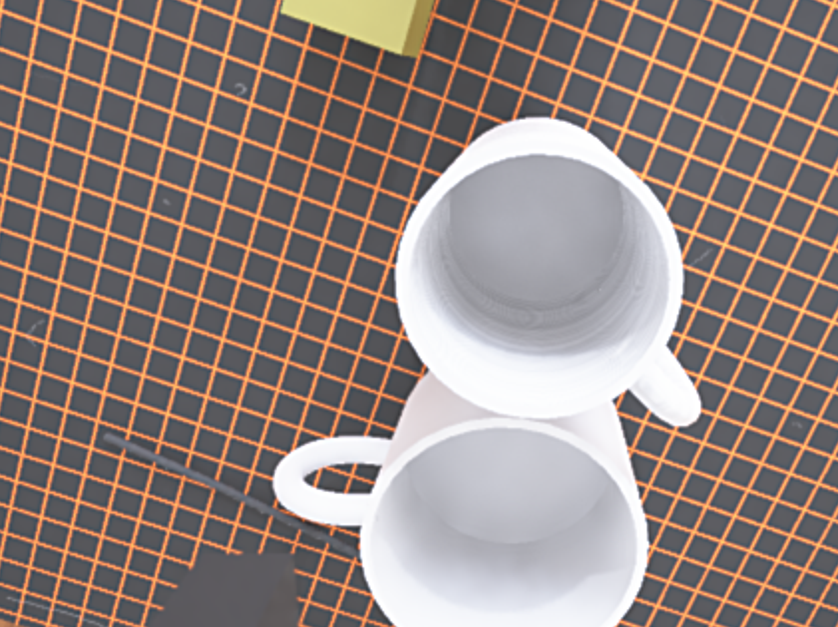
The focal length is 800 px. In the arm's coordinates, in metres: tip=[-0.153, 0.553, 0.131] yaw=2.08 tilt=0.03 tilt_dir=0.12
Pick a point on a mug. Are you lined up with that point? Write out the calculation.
Mug: pixel (544, 277)
Where the gripper would land: (554, 278)
Error right in the image ≈ -0.004 m
Error up in the image ≈ 0.000 m
Image right, in the arm's axes = (cos(yaw), sin(yaw)) = (cos(2.08), sin(2.08)) = (-0.487, 0.873)
Image up, in the arm's axes = (-sin(yaw), cos(yaw)) = (-0.873, -0.487)
Move = error right · image right + error up · image up = -0.004 · (-0.487, 0.873) + 0.000 · (-0.873, -0.487) = (0.002, -0.003) m
Target = tip + move = (-0.153, 0.553) + (0.002, -0.003) = (-0.151, 0.550) m
Length of the move = √(0.002² + (-0.003)²) = 0.004 m
Lined up (within 0.02 m)? 0.004 < 0.02, so yes
